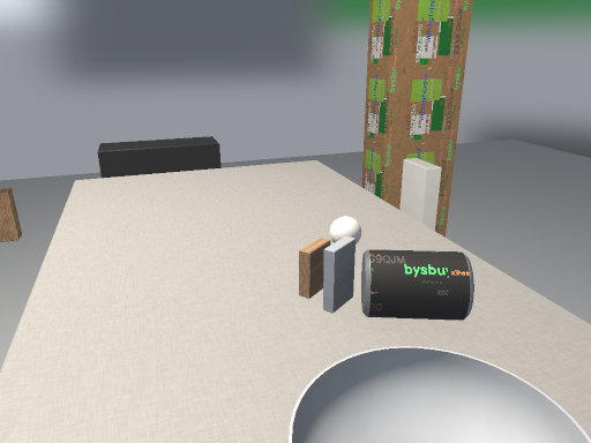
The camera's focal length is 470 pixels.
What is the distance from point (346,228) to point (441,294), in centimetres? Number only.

21.9

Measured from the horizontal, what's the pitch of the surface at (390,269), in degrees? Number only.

38

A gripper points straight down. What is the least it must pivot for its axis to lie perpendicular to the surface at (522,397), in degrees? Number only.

83

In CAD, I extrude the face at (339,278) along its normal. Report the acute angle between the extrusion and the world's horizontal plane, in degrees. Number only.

0

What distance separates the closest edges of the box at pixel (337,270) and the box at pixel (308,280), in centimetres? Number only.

2.6

